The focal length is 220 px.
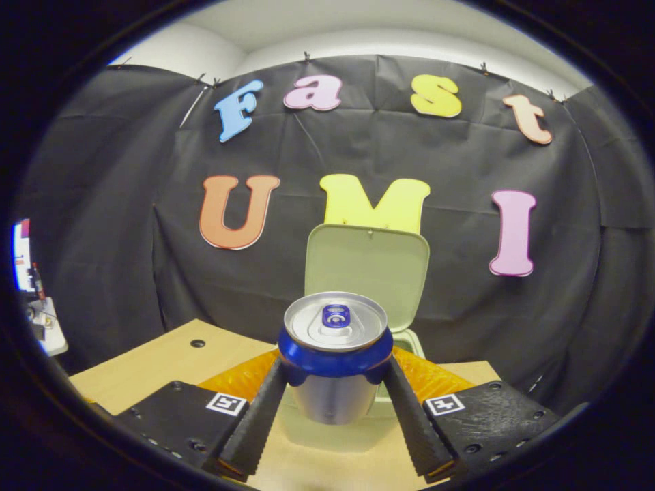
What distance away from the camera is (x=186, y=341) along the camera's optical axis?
58.8 cm

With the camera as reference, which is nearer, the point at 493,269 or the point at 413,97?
the point at 493,269

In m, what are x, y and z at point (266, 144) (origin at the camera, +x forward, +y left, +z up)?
(0.726, 0.238, 0.440)

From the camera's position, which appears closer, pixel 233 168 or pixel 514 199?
pixel 514 199

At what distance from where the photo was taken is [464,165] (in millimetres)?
556

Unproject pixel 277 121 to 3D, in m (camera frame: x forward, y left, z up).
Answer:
(0.716, 0.205, 0.559)

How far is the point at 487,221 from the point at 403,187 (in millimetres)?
298

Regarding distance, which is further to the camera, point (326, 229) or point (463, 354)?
point (463, 354)

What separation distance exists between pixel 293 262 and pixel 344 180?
352 mm

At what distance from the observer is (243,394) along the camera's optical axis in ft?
0.23

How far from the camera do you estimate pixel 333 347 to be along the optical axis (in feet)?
0.29

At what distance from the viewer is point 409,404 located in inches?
2.39

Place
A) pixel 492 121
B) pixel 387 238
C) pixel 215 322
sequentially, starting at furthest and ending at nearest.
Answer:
pixel 215 322
pixel 492 121
pixel 387 238

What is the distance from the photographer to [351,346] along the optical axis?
0.293 feet

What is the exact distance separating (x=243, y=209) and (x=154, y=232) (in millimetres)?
487

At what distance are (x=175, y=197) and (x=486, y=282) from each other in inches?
48.13

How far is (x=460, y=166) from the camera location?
22.19 inches

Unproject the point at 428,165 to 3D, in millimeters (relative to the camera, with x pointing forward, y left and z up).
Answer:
(604, -321, 298)

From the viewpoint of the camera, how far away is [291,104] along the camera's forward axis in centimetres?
70.1

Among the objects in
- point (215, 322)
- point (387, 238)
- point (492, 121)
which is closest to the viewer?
point (387, 238)

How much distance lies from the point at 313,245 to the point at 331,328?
0.25 m

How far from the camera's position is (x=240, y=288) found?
722mm

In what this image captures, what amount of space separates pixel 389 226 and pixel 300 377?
2.016ft
